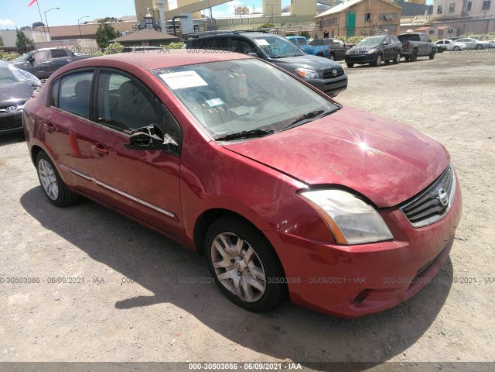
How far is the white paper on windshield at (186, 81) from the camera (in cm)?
299.4
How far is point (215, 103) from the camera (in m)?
2.914
